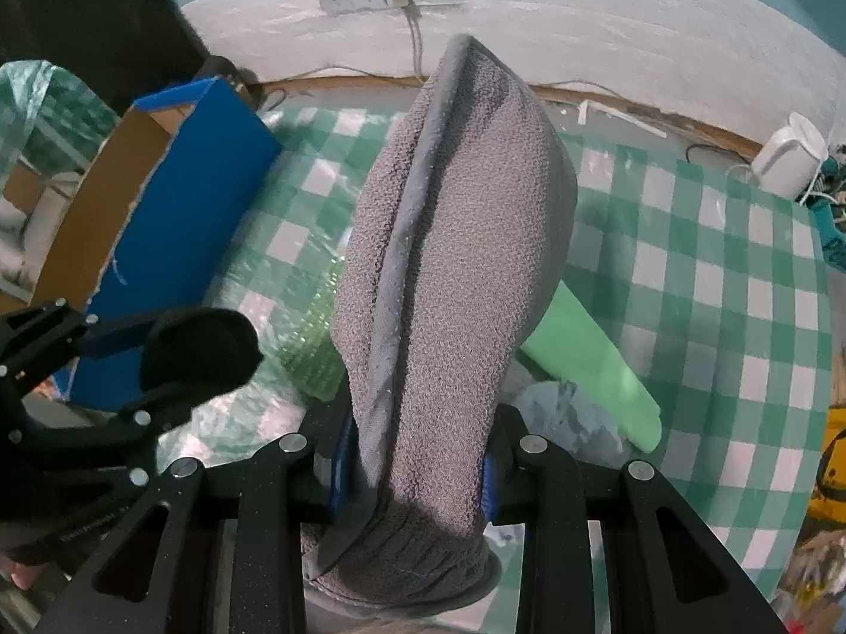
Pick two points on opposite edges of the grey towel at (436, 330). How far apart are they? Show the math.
Physical span ≈ 4.8 cm
Edge pixels: (334, 308), (515, 347)
Apparent span = √((515 − 334)² + (347 − 308)²) = 185 px
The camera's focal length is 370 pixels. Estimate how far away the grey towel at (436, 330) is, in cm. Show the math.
Distance from the camera = focal length × physical span / apparent span = 370 × 4.8 / 185 = 9.6 cm
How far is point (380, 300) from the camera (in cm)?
8.9
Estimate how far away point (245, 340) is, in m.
0.160
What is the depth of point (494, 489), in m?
0.069
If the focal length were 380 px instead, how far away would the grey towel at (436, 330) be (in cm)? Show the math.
Distance from the camera = focal length × physical span / apparent span = 380 × 4.8 / 185 = 9.9 cm
